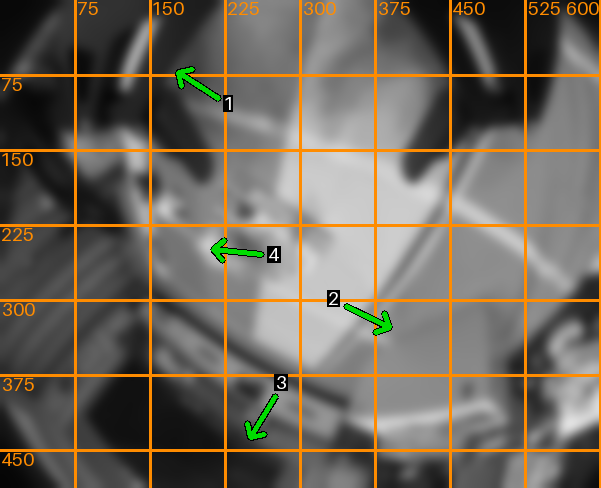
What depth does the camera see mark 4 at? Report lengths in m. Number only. 0.260
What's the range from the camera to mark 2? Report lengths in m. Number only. 0.270
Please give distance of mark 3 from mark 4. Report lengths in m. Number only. 1.763
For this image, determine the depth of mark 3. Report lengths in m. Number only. 1.238
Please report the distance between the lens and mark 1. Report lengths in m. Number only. 0.193
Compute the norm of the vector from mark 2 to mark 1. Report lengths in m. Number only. 0.427
